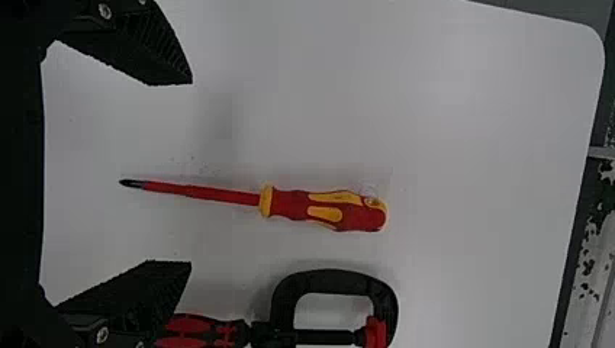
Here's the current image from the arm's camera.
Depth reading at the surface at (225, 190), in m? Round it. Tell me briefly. Close to 0.23 m.
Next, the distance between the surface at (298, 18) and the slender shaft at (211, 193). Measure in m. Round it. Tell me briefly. Estimated: 0.15 m.
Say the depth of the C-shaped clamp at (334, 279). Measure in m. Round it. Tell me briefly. Close to 0.26 m.
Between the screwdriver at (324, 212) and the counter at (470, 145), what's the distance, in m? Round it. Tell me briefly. I'd say 0.16 m.
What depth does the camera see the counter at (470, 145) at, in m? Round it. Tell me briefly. That's 0.29 m.
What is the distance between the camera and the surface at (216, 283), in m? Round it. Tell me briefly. Its depth is about 0.25 m.
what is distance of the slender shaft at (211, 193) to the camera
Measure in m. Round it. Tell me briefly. 0.23 m, roughly.
